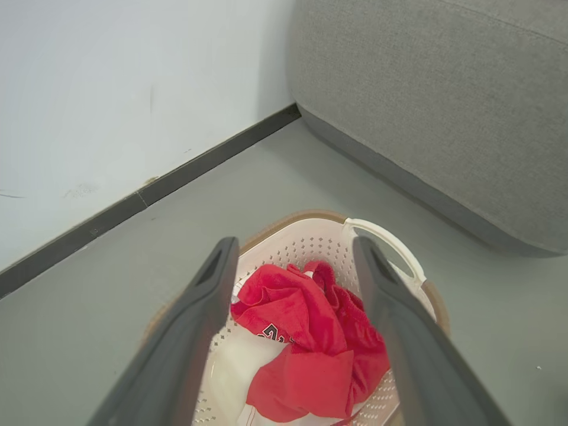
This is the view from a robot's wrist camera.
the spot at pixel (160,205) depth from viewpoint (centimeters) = 58
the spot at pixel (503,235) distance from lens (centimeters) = 39
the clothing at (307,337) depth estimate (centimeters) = 34
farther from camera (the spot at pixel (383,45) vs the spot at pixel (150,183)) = spot at pixel (150,183)
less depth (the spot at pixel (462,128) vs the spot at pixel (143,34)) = spot at pixel (462,128)
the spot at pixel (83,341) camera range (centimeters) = 43
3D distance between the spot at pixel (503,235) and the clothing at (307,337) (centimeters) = 31
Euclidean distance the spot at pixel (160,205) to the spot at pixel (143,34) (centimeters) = 30
